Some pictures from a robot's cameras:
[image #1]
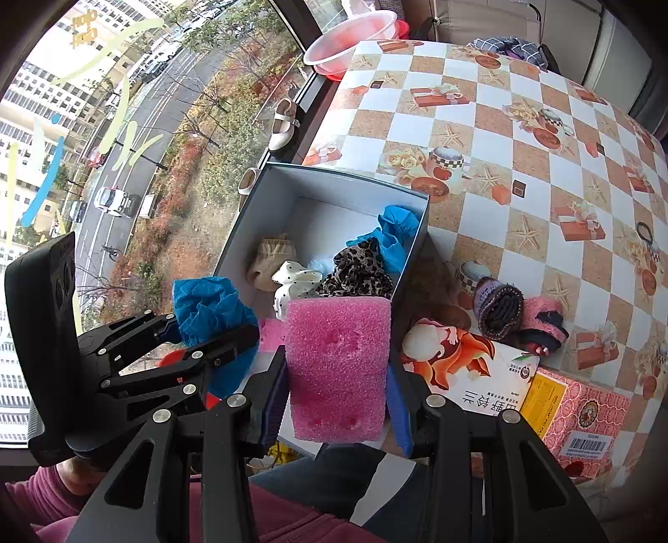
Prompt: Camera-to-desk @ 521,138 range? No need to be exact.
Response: 27 cm

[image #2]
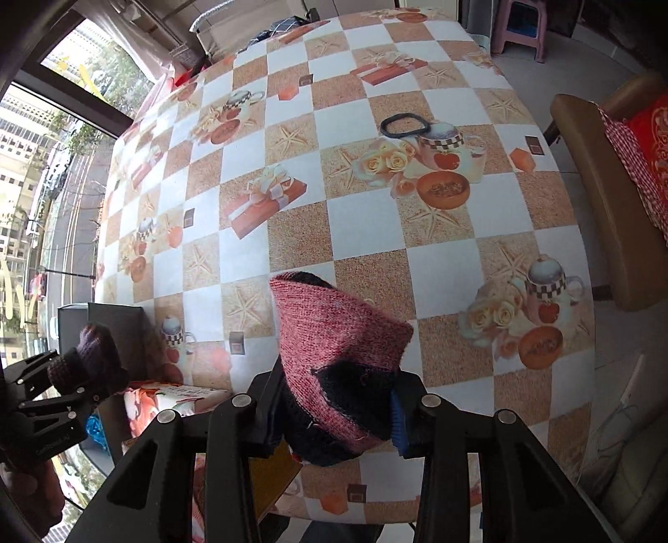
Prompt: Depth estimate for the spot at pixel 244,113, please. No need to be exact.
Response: 29 cm

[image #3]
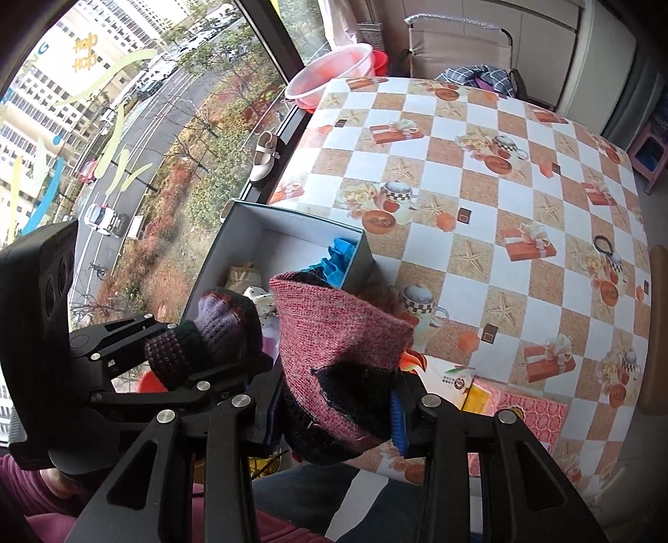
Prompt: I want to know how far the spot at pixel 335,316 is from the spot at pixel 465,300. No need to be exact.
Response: 29 cm

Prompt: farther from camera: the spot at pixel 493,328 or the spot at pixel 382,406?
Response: The spot at pixel 493,328

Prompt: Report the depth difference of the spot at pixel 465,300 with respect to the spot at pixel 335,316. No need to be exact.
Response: 24 cm

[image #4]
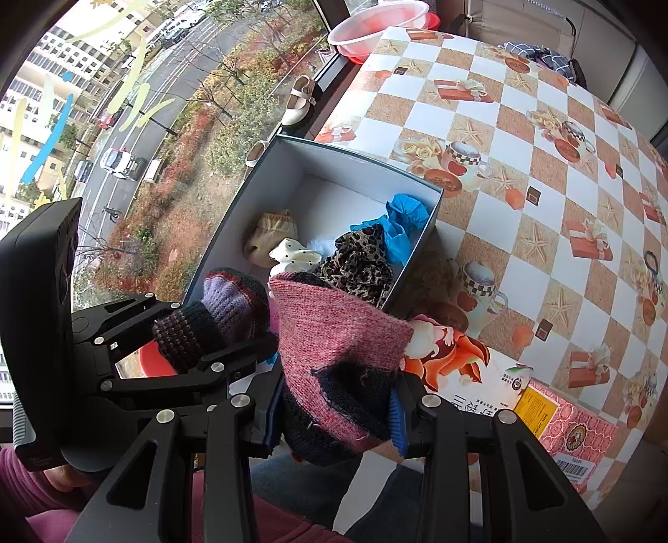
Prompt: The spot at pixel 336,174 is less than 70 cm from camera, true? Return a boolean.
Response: True

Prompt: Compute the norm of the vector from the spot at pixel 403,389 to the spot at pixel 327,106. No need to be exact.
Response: 110 cm

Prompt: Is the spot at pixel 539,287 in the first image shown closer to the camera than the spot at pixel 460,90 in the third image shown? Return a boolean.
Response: True

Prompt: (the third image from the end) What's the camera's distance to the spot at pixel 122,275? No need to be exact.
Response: 33 cm

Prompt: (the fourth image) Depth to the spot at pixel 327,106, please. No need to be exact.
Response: 87 cm

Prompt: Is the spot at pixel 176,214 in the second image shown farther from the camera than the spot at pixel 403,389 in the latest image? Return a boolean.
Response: True

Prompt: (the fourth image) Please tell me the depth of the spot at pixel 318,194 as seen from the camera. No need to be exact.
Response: 34 cm

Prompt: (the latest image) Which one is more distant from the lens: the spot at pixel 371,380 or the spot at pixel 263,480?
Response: The spot at pixel 263,480

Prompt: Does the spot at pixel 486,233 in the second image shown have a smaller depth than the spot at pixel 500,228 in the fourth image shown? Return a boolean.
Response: True

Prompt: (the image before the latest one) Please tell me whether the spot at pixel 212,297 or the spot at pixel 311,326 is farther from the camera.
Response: The spot at pixel 212,297

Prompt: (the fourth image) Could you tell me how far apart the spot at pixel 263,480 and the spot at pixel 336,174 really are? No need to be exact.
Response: 40 cm

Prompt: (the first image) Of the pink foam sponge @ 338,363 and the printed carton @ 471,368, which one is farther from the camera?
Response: The printed carton

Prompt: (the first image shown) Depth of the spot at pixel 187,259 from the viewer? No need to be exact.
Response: 136 cm

